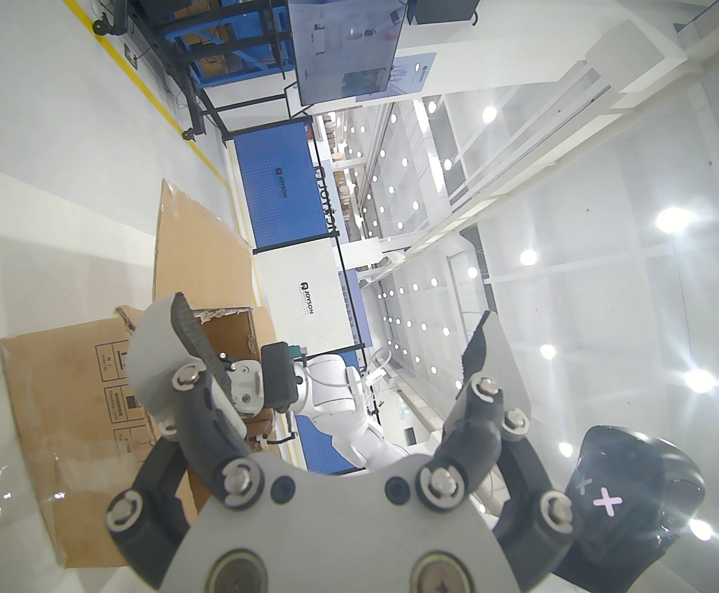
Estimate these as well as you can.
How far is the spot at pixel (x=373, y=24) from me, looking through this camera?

1.8 meters

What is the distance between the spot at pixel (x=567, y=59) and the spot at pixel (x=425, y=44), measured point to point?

1.7 meters

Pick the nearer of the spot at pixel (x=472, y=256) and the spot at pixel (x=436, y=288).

the spot at pixel (x=472, y=256)

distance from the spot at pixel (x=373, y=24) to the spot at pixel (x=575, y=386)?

4.9 meters

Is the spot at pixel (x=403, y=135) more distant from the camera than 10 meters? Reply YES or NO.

NO

